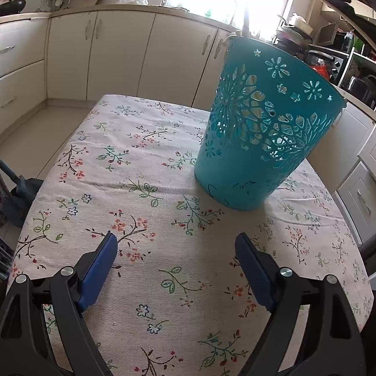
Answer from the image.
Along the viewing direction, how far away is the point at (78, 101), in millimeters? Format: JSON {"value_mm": 1004}
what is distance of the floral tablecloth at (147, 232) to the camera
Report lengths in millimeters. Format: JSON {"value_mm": 142}
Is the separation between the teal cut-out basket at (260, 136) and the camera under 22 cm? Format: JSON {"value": true}
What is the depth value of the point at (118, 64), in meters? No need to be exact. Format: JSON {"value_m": 0.86}
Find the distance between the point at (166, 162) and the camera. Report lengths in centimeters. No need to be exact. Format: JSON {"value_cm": 21}
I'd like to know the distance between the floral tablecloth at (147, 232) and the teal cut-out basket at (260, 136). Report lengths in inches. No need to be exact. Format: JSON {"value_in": 5}
